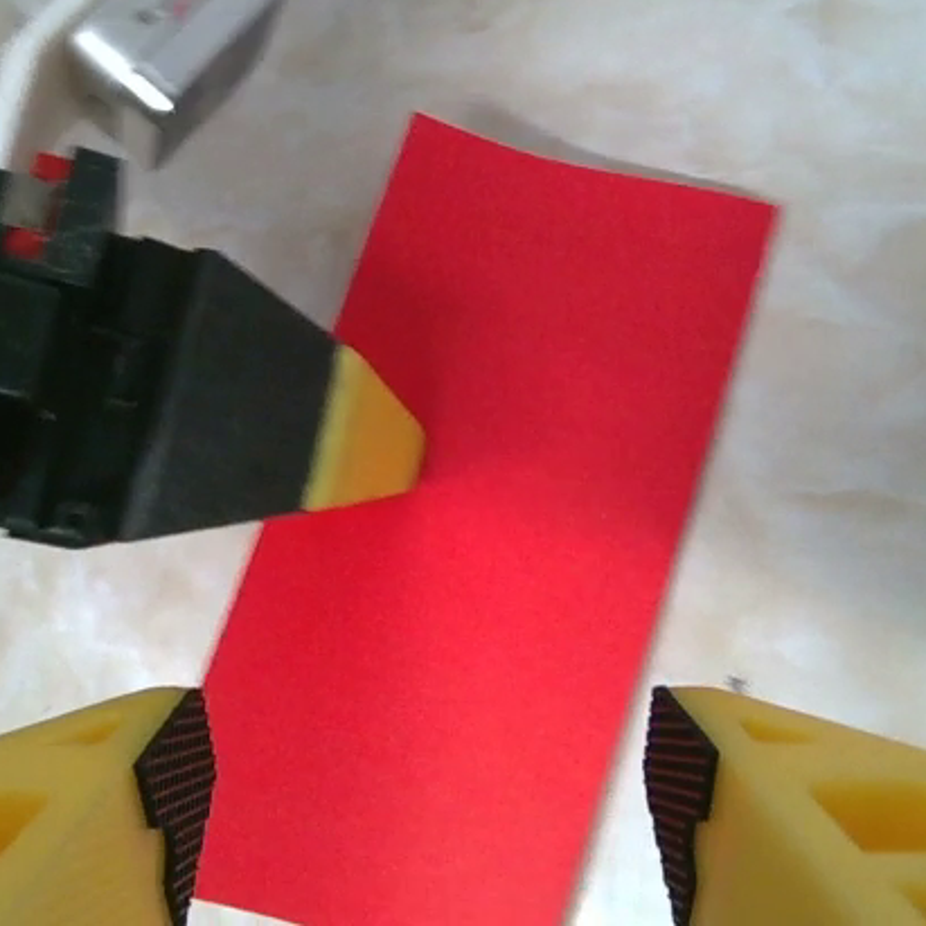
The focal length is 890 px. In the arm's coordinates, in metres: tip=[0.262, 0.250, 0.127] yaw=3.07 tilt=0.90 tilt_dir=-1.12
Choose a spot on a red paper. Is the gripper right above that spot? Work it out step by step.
Red paper: pixel (433, 650)
Spot straight below the gripper: (718, 697)
Offset right in the image: about -0.067 m
Offset up in the image: about 0.010 m
Image right, in the arm's axes = (cos(yaw), sin(yaw)) = (cos(3.07), sin(3.07)) = (-0.997, 0.072)
Image up, in the arm's axes = (-sin(yaw), cos(yaw)) = (-0.072, -0.997)
Move = offset right * image right + offset up * image up = -0.067 * (-0.997, 0.072) + 0.010 * (-0.072, -0.997) = (0.066, -0.015) m
Target = tip + move = (0.262, 0.250) + (0.066, -0.015) = (0.328, 0.235) m
Length of the move = sqrt(0.066^2 + (-0.015)^2) = 0.068 m
Lined up (within 0.02 m)? 0.068 >= 0.02, so no
